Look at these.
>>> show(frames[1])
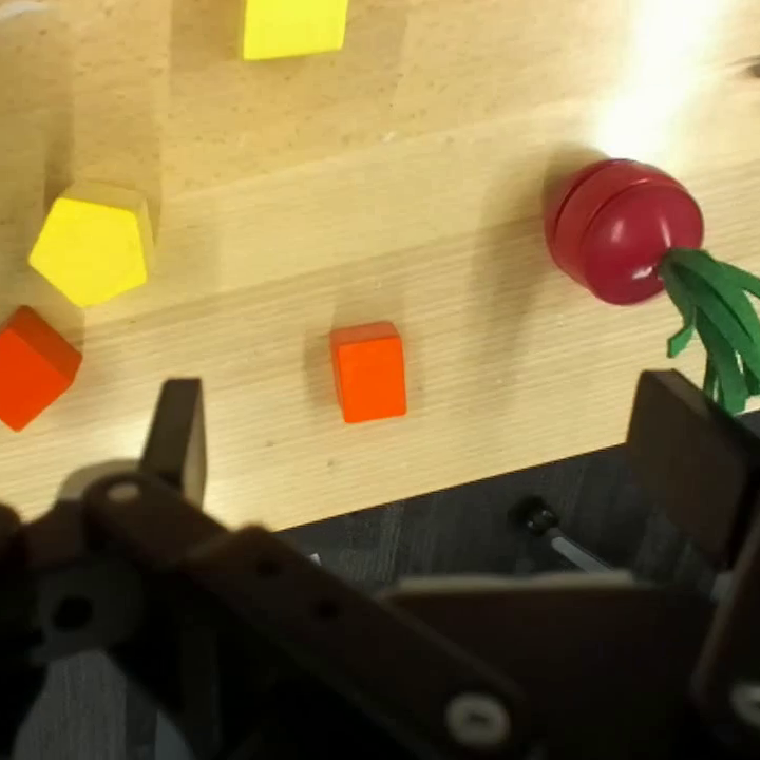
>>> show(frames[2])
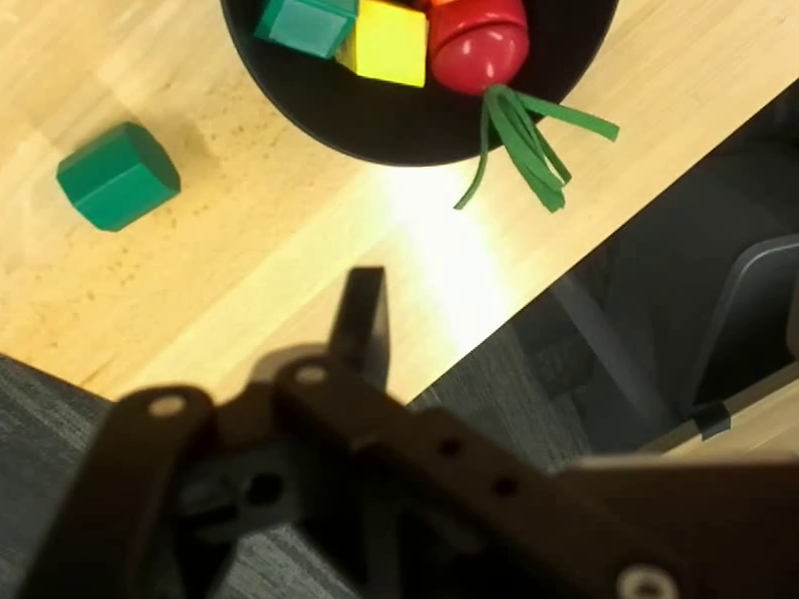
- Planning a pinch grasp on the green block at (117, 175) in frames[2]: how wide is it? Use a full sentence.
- The real width of the green block at (117, 175) in frames[2] is roughly 4.8 cm.
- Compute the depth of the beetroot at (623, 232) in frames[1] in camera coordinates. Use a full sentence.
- Relative to the camera, the beetroot at (623, 232) in frames[1] sits at a depth of 29.4 cm.
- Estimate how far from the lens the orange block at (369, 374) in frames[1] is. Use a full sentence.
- The orange block at (369, 374) in frames[1] has a depth from the camera of 34.0 cm.
